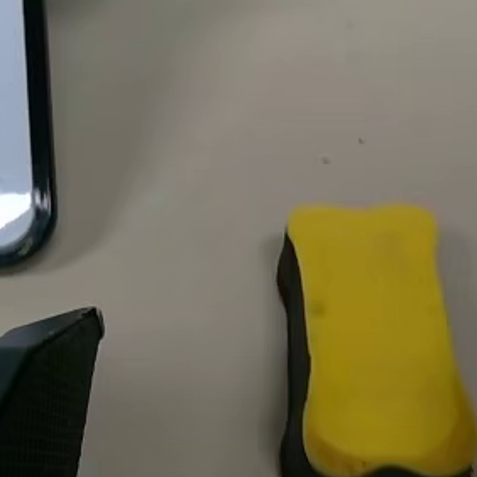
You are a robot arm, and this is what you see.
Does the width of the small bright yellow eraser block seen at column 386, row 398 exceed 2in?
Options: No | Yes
No
